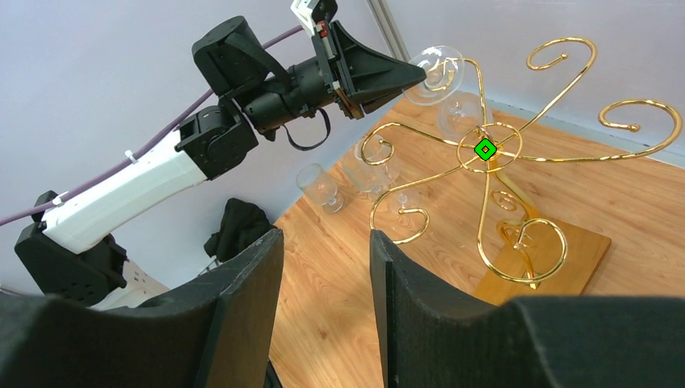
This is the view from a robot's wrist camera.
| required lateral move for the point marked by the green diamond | Right |
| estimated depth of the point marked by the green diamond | 31 cm |
